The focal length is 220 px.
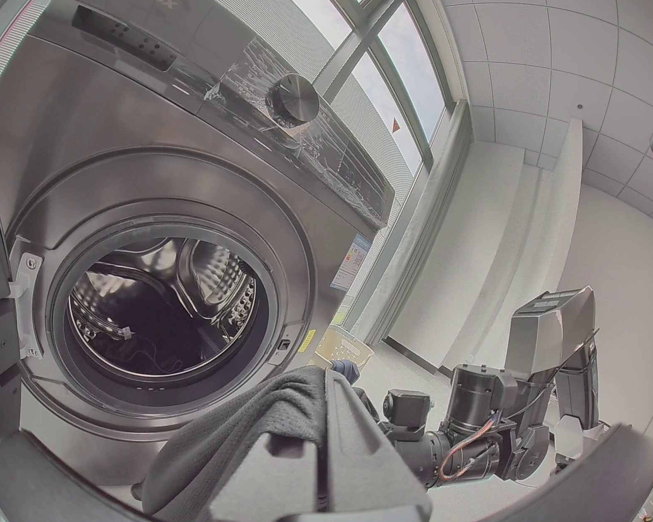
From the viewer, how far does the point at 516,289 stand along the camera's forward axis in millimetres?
1947

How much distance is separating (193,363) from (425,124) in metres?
2.50

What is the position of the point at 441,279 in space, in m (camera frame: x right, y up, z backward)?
(1.282, -0.211, -2.271)

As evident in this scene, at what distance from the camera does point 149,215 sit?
0.17 m

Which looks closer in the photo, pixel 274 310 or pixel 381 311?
pixel 274 310

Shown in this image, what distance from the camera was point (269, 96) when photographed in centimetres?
19.2

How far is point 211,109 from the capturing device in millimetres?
165

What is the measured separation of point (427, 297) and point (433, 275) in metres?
0.26

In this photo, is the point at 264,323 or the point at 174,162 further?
the point at 264,323

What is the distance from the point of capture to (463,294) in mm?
2122

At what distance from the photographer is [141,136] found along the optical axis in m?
0.14

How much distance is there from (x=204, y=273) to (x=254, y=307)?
25.3cm

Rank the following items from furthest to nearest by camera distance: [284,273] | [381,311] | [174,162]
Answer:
1. [381,311]
2. [284,273]
3. [174,162]

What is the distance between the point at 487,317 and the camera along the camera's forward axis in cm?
203.9

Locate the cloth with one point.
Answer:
[232,440]

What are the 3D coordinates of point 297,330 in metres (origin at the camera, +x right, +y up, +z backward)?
(-0.054, -0.130, -0.391)

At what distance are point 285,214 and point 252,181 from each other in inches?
2.55

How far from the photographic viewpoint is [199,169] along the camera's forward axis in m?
0.19
